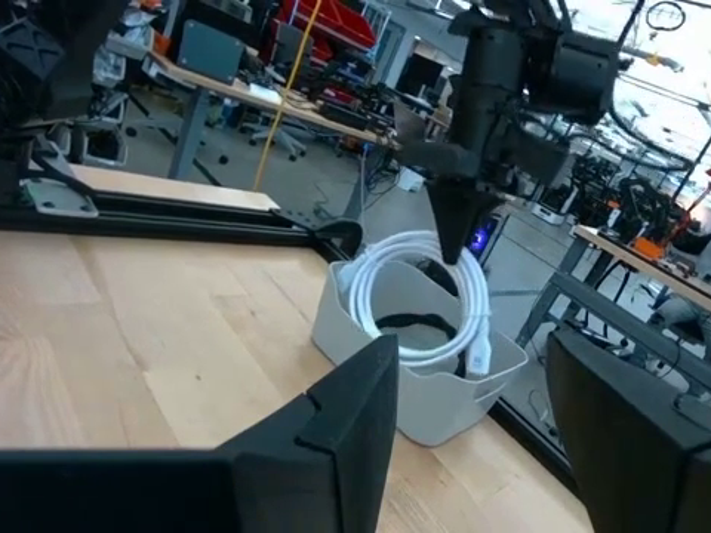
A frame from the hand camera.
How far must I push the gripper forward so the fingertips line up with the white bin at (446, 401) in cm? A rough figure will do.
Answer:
24 centimeters.
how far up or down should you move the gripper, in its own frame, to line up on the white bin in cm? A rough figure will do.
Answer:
19 centimeters down.
